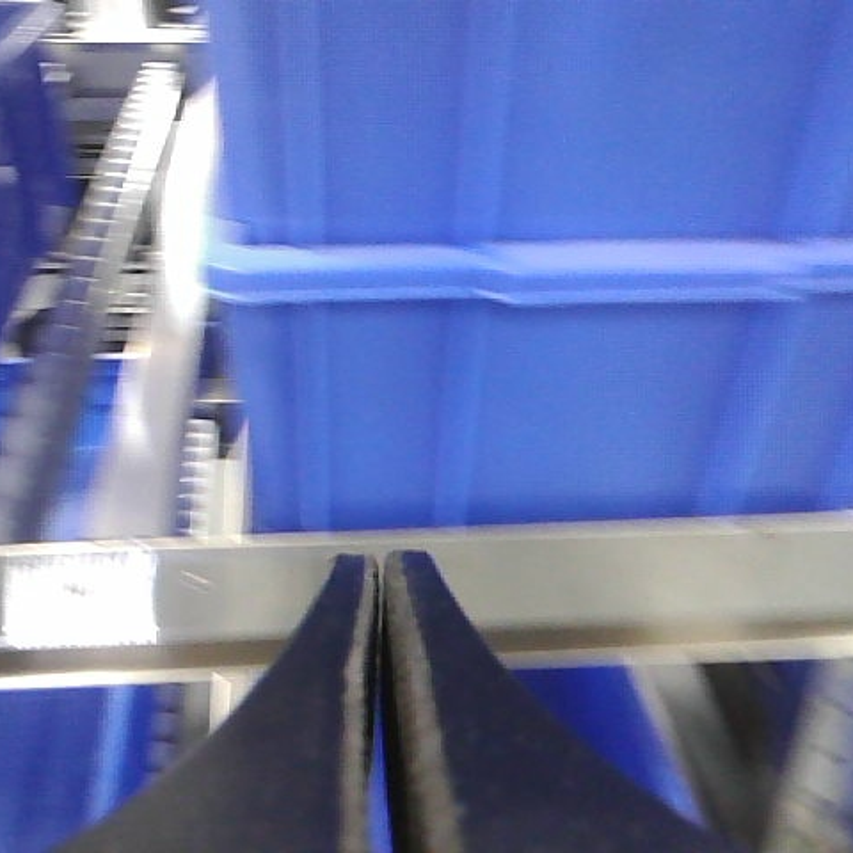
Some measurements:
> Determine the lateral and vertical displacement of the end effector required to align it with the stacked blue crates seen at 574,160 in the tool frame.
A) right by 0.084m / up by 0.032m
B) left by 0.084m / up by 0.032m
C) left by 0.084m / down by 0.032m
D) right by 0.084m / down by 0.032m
A
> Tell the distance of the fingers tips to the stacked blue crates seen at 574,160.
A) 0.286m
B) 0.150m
A
